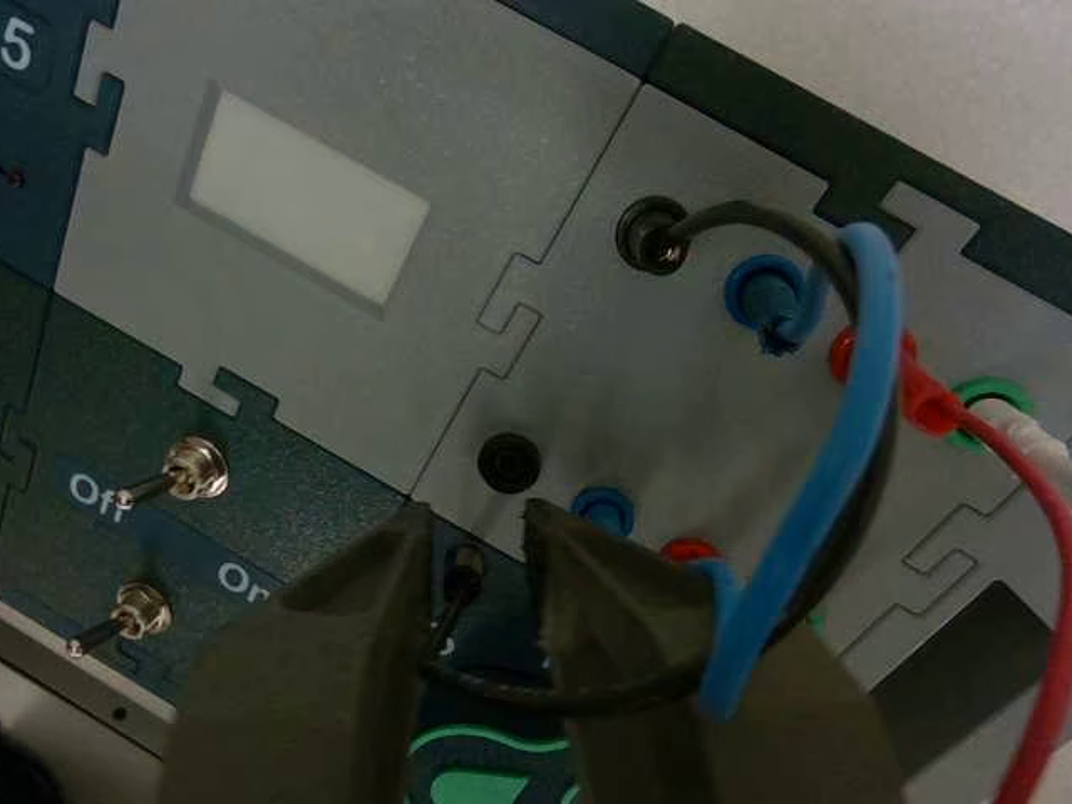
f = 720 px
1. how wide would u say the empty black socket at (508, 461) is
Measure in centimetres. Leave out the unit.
1.4
